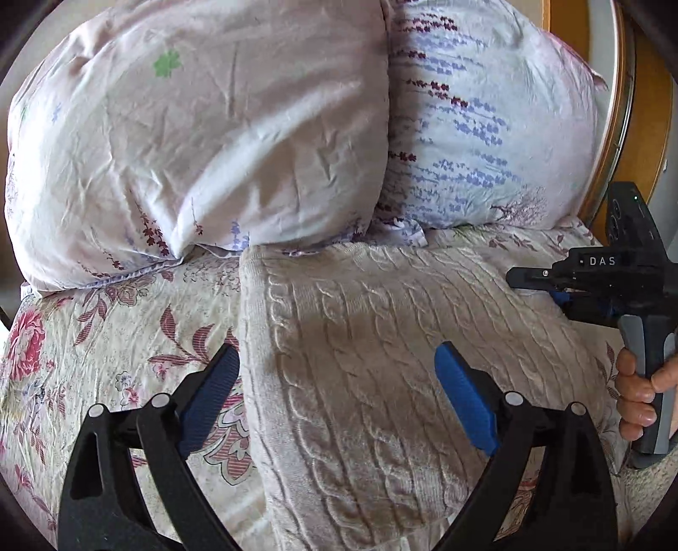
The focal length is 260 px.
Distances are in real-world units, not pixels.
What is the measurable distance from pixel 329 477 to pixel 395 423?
41 millimetres

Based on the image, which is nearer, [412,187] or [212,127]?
[212,127]

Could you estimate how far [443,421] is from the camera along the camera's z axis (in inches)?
4.44

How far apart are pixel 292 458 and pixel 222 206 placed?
7.23 inches

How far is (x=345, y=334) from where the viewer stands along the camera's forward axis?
0.144 metres

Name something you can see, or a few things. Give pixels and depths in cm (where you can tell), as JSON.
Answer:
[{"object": "pale pillow", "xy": [204, 140], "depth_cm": 16.0}, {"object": "beige cable-knit sweater", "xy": [382, 360]}, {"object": "floral bedspread", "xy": [106, 339]}, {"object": "lavender-print pillow", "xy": [487, 127], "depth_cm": 21.8}]

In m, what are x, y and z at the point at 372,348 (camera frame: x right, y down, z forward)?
(0.019, 0.040, 0.140)

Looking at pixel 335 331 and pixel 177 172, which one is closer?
pixel 335 331

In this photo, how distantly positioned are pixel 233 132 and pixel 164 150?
0.189 ft

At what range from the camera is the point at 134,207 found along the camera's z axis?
0.171 m

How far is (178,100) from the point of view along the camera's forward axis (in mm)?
133

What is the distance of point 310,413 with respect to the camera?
0.106m

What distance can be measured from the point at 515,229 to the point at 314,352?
37.6 centimetres

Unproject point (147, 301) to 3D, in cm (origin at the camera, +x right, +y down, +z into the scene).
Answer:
(-18.9, 2.5, 20.8)

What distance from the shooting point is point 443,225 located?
0.309 m

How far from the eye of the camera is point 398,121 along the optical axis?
0.240m

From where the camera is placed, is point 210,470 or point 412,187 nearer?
point 210,470

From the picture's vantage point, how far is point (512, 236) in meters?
0.328
